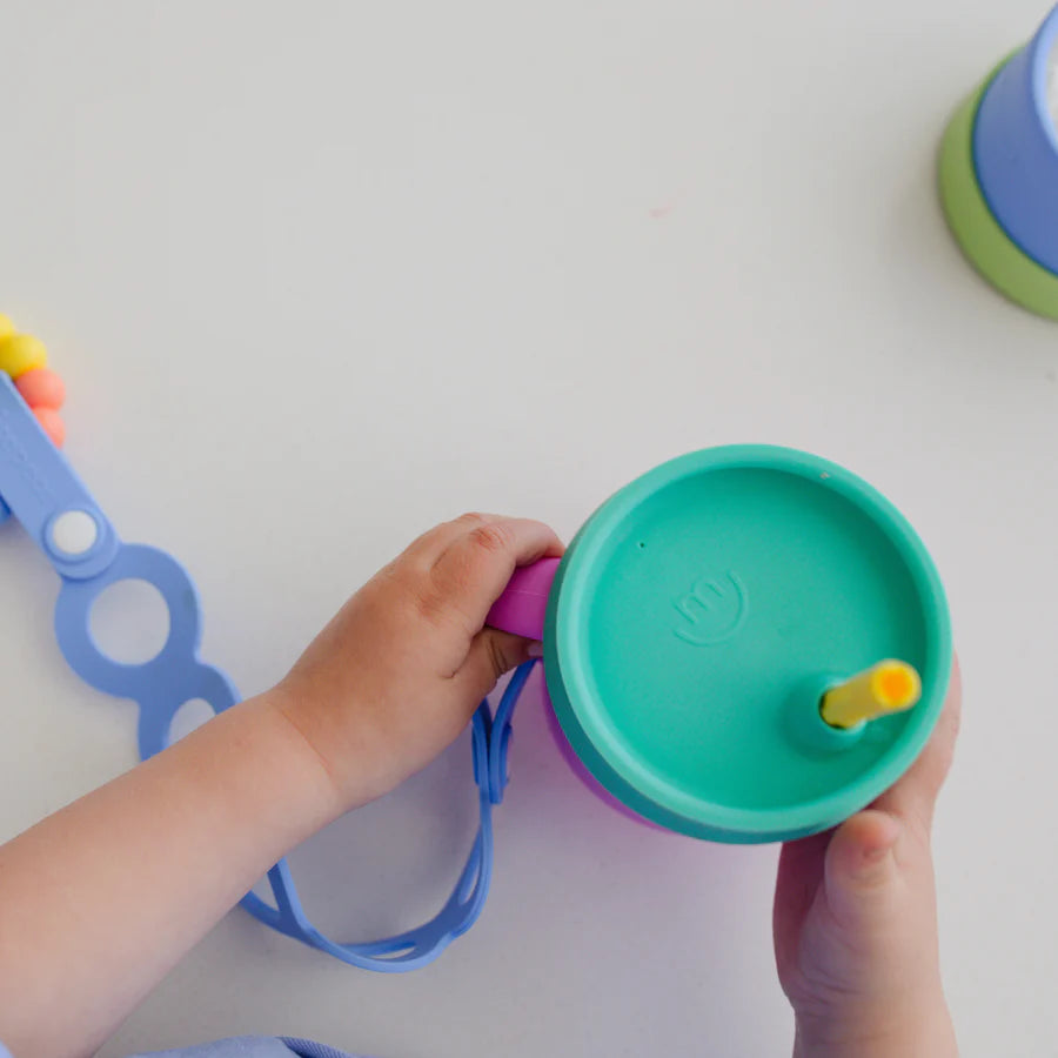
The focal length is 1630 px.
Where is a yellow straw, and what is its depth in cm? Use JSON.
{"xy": [872, 695], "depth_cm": 33.3}
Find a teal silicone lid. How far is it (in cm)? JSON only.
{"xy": [742, 643], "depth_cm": 37.0}
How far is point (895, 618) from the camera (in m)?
0.372
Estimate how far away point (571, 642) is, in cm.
36.9
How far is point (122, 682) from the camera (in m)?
0.438
